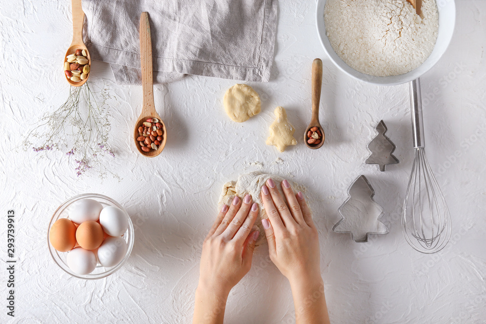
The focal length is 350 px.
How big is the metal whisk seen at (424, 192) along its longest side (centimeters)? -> 27.0 cm
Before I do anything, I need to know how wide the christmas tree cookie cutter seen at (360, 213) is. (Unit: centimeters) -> 6.8 cm
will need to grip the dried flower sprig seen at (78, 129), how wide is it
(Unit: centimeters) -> 12.0 cm
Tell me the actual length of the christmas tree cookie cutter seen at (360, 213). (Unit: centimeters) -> 10.2 cm
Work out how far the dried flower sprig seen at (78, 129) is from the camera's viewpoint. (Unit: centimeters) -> 51.7 cm
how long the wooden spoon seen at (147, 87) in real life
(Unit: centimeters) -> 21.3 cm
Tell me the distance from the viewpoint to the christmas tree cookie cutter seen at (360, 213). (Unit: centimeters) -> 53.2 cm
